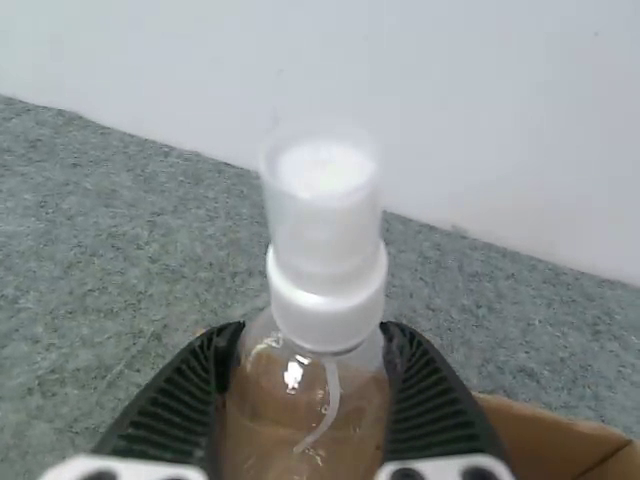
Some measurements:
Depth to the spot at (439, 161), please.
I'd estimate 27.4 cm.

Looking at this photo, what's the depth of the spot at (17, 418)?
17.4 cm, roughly.

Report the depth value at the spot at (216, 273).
I'd say 24.3 cm.

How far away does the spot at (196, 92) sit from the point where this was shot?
29.5 cm.

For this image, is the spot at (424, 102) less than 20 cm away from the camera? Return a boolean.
False

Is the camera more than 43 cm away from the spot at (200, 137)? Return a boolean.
False

